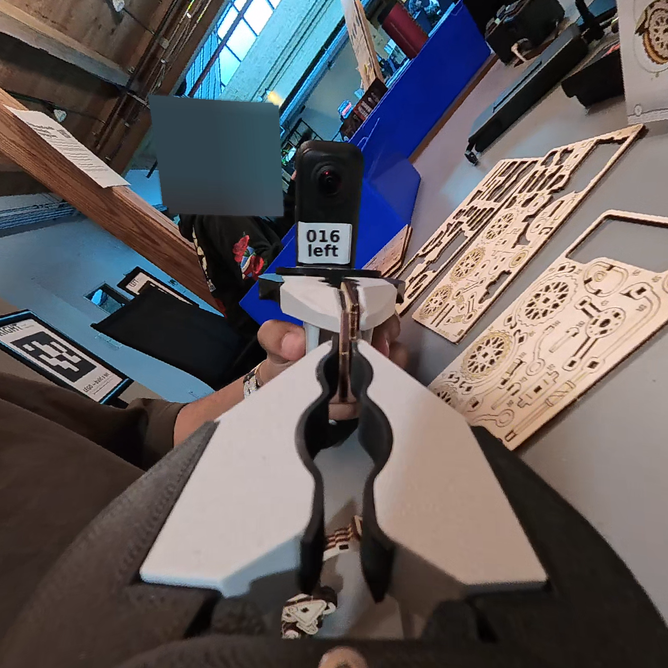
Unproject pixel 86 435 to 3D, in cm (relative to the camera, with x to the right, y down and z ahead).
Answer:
(-23.9, 10.2, 41.1)

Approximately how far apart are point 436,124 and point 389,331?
71.9 cm

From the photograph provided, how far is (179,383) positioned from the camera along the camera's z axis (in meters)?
4.632

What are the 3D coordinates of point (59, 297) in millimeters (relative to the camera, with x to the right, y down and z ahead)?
(-2778, -324, 4498)

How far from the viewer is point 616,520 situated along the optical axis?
0.124 metres

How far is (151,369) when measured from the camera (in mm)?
4546

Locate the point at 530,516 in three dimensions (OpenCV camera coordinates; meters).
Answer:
(0.034, 0.032, 0.069)

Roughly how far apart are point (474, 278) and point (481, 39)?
0.754m

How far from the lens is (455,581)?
0.195ft

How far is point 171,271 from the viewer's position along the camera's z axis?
208.8 cm

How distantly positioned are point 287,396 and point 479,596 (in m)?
0.059

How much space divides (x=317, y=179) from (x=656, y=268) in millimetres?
201

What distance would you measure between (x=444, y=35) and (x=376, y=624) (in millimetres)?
944

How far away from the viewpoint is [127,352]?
14.940 ft

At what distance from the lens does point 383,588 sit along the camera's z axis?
0.237 ft

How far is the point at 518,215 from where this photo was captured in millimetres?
318

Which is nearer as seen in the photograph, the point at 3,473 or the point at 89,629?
the point at 89,629

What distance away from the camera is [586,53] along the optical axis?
0.430 m

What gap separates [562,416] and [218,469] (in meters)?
0.146
